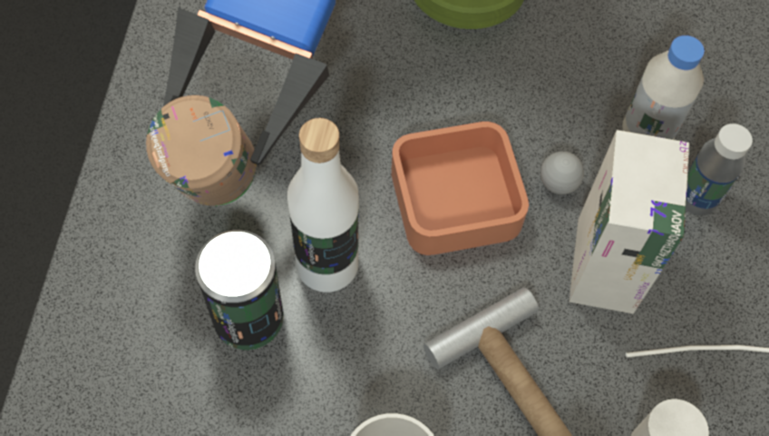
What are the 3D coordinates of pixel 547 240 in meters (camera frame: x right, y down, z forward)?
(0.160, 0.022, 0.972)

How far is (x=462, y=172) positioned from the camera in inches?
39.43

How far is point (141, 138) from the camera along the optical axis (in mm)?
1014

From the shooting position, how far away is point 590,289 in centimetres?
90.8

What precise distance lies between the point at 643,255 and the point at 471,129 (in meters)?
0.233

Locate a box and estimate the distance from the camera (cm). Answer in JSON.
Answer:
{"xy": [630, 221], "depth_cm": 79.6}

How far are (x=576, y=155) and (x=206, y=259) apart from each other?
41.1 centimetres

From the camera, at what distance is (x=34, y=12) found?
2.195m

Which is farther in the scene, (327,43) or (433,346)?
(327,43)

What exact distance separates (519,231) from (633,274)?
13.6 centimetres

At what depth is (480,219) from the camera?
97.7 centimetres

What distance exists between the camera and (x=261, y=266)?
0.817 m

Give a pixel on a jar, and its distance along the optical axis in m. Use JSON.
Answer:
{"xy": [201, 150], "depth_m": 0.803}

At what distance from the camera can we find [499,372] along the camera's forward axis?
889 millimetres

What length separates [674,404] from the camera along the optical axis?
0.826 metres

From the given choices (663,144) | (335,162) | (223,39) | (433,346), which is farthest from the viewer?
(223,39)

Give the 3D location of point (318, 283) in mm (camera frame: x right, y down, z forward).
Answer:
(-62, 62, 925)

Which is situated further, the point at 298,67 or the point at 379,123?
the point at 379,123

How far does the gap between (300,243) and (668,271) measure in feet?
1.192
